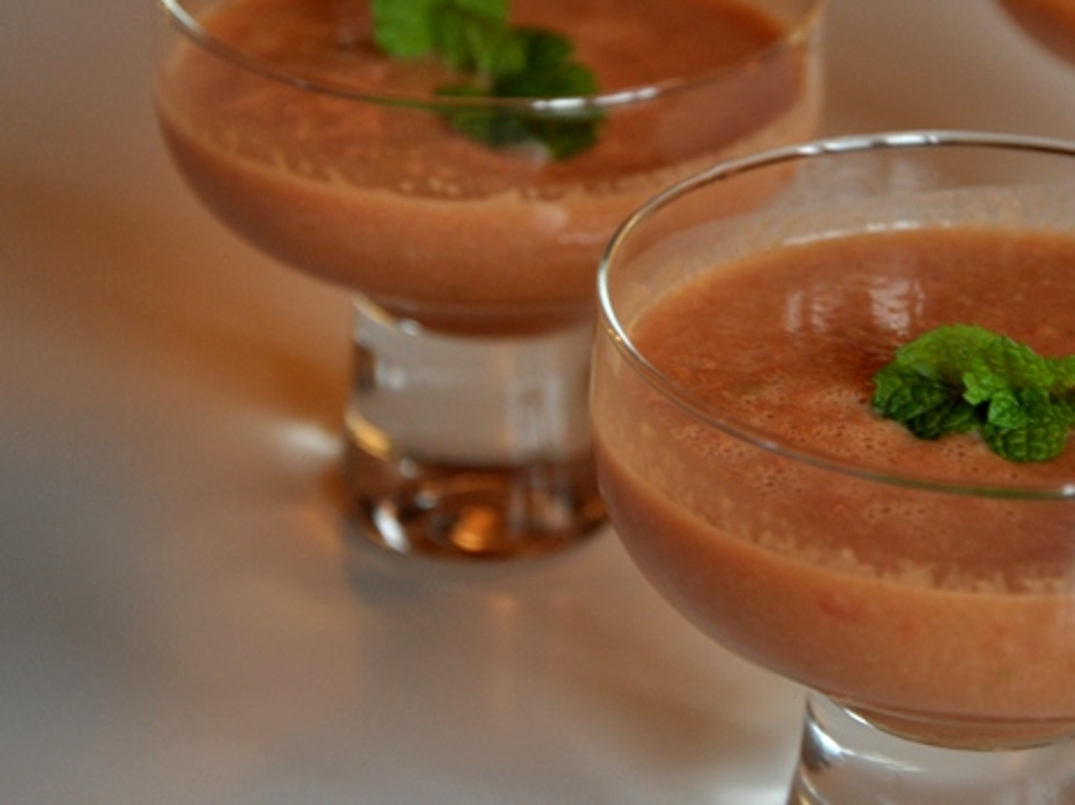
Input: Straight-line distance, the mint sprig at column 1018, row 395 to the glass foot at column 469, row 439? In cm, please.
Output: 13.2 cm
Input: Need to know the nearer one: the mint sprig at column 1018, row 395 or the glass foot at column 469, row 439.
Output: the mint sprig
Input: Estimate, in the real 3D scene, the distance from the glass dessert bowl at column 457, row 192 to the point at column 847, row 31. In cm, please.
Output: 18.0 cm
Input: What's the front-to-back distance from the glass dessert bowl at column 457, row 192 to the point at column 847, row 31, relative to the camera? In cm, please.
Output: 16.8 cm
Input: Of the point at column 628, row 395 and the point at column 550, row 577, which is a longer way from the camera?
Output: the point at column 550, row 577
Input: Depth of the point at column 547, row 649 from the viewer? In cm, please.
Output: 51.6 cm
